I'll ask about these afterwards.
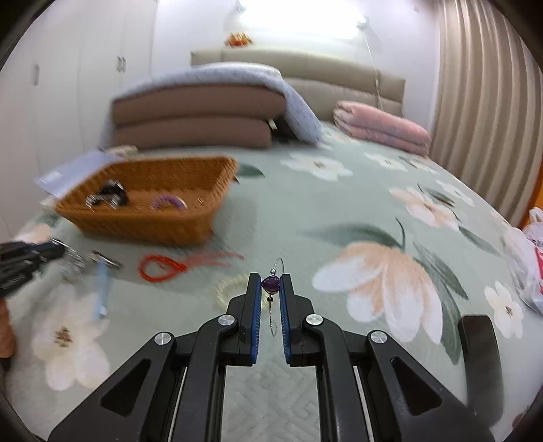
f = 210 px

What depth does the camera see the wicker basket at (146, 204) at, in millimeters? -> 301
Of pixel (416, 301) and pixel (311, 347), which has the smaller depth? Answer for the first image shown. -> pixel (311, 347)
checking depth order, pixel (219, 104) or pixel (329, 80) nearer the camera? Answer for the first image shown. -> pixel (219, 104)
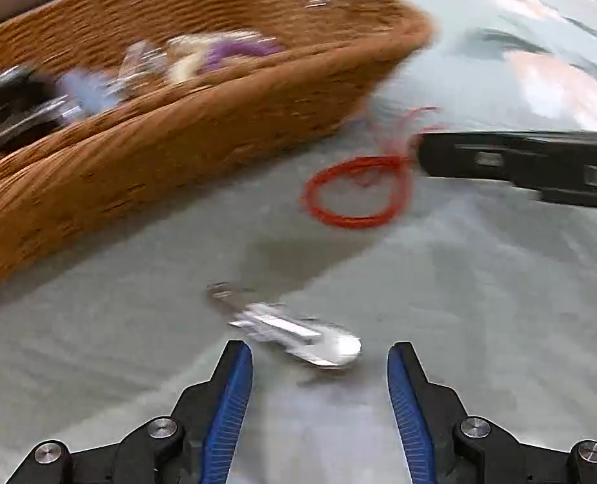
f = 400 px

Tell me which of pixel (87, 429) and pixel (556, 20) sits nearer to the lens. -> pixel (87, 429)
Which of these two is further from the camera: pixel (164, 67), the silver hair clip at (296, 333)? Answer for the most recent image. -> pixel (164, 67)
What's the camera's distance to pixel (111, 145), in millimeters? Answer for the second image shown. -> 102
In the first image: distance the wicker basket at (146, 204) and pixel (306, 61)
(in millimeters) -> 1664
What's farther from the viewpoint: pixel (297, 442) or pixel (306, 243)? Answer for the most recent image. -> pixel (306, 243)
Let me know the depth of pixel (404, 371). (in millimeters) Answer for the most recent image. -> 100
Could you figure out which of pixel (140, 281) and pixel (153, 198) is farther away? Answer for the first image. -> pixel (153, 198)
